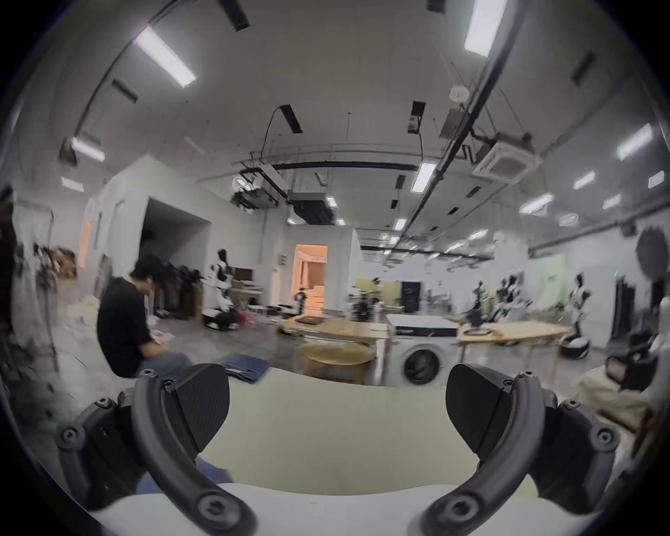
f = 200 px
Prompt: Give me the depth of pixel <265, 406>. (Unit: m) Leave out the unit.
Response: 0.705

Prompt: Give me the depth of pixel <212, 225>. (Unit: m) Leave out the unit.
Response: 4.469

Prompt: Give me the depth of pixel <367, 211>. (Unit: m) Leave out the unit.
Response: 8.724

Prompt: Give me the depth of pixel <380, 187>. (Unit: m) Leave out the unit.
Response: 7.833

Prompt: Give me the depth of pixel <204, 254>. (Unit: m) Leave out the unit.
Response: 4.347

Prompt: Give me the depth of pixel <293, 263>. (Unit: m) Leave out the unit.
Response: 6.881

